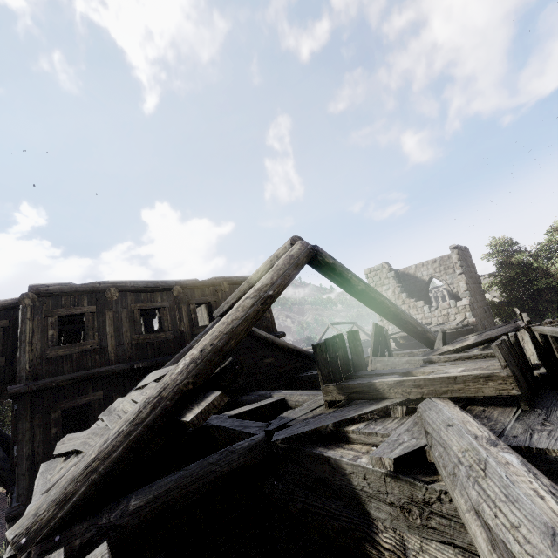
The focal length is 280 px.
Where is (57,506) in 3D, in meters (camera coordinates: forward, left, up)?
(2.38, 1.89, -1.94)

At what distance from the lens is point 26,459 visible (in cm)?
720

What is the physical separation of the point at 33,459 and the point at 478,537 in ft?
33.4

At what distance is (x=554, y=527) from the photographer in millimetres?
896

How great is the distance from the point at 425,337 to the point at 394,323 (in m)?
1.01

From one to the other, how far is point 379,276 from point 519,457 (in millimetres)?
20570

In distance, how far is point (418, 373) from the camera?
11.5 ft

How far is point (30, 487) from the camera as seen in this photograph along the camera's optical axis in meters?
7.07

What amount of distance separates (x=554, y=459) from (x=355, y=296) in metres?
4.52

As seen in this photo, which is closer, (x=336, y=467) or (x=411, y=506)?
(x=411, y=506)

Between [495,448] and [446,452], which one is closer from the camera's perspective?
[495,448]

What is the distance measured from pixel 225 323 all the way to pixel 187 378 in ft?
3.00

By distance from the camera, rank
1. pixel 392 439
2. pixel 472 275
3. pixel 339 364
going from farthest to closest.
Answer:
pixel 472 275 > pixel 339 364 > pixel 392 439

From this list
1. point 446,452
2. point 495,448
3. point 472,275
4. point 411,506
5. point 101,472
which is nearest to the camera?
point 495,448

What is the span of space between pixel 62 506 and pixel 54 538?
0.20 m

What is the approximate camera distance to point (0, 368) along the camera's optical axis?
29.8 feet

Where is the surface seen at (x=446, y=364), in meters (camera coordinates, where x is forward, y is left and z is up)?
(3.44, -2.07, -1.06)

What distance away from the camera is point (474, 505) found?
4.08ft

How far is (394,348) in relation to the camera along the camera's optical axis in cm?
2016

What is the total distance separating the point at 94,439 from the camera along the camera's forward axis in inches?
178

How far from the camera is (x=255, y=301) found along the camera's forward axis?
14.0 ft

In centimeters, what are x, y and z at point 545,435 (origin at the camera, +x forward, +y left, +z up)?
(193, -185, -109)
